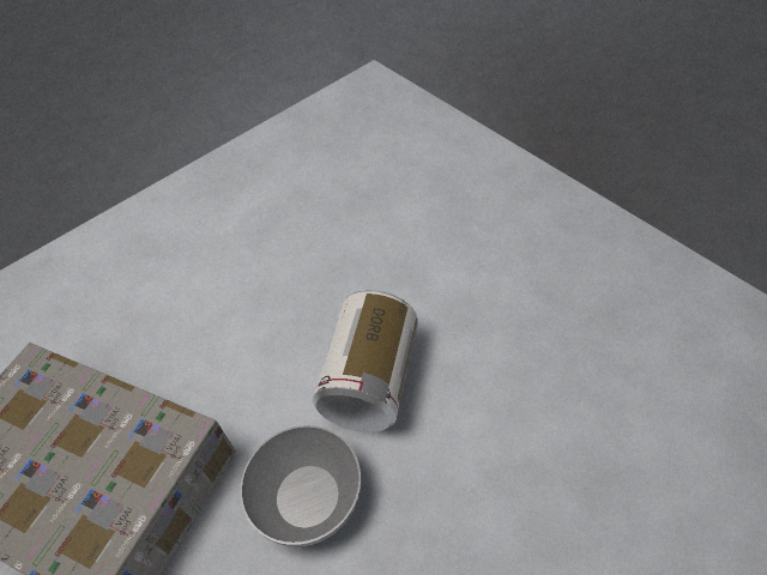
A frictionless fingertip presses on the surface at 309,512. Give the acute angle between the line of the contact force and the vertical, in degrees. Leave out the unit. 0
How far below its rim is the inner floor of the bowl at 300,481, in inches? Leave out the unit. 1.3
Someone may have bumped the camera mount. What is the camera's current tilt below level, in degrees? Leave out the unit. 52
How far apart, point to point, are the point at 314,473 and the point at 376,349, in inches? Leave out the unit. 4.8
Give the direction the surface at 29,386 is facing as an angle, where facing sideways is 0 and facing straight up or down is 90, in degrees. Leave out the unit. 90
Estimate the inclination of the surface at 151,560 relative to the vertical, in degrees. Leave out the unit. 0
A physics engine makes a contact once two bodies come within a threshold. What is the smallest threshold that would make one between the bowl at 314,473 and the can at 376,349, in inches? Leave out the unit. 0.6
